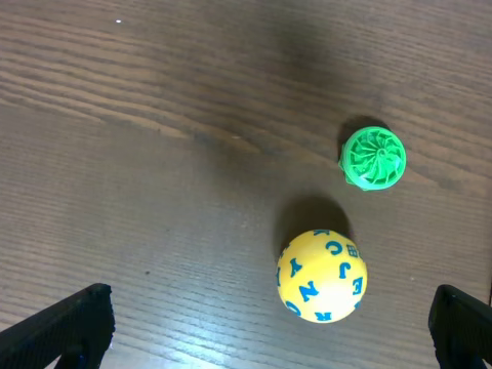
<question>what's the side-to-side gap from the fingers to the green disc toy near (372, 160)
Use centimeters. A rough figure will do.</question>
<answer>Estimate: 8 centimeters right.</answer>
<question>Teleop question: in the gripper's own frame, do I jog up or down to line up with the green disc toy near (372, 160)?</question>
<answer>In gripper coordinates, pointing straight at the green disc toy near (372, 160) requires the gripper to move down.</answer>
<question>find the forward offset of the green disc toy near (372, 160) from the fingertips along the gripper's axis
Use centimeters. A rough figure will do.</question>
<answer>About 18 centimeters along the axis.</answer>
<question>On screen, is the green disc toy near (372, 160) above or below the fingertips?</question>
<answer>The green disc toy near (372, 160) appears above the fingertips in the image.</answer>
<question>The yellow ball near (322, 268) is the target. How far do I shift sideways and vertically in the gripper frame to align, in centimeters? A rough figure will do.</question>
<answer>In the gripper frame, pointing the fingers straight at the yellow ball near (322, 268) calls for a shift of 4 centimeters right and 7 centimeters down.</answer>
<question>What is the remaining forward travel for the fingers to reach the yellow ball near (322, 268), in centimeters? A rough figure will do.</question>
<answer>Approx. 10 centimeters.</answer>
